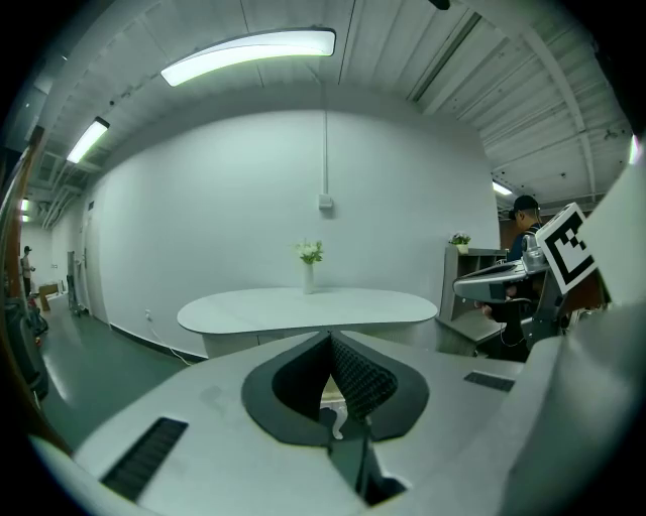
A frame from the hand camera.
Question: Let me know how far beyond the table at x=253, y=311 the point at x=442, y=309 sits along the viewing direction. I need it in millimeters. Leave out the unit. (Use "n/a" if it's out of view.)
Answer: 476

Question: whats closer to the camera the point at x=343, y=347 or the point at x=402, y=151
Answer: point at x=343, y=347

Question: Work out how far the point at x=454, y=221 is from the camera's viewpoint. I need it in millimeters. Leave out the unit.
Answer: 1043

